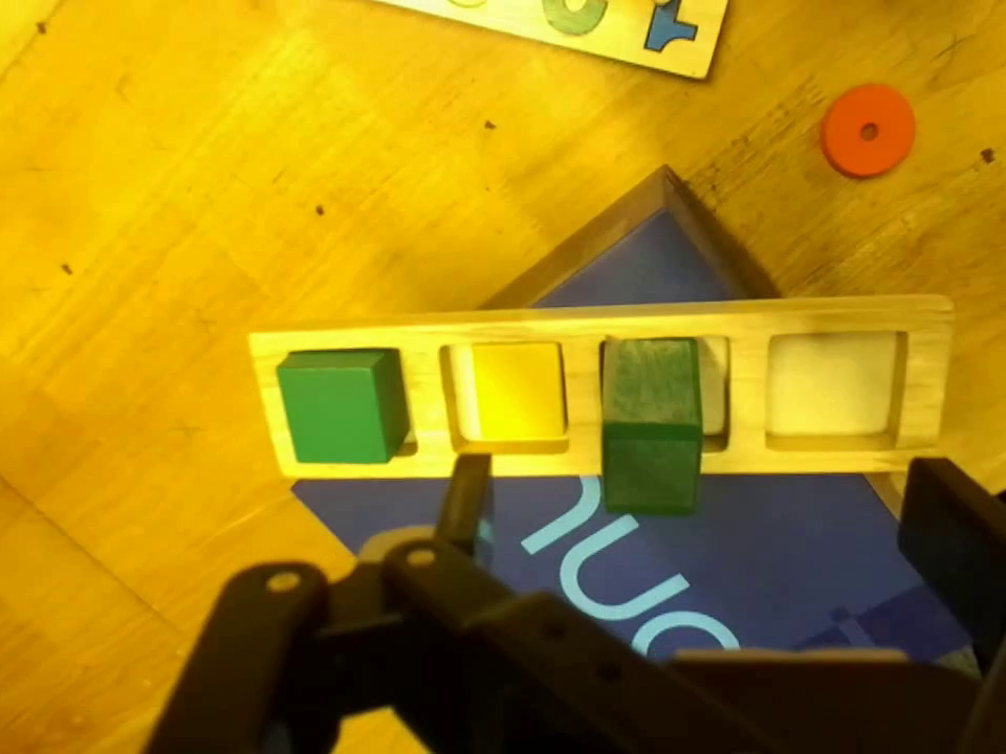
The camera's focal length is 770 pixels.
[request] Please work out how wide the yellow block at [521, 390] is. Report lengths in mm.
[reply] 33 millimetres
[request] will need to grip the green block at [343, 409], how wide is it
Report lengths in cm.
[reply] 3.6 centimetres
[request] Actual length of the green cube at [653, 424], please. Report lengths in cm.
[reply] 4.8 centimetres
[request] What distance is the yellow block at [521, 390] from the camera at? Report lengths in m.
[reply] 0.231 metres
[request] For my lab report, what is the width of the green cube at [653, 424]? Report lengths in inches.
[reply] 1.0 inches
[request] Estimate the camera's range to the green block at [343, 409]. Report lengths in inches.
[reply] 8.9 inches
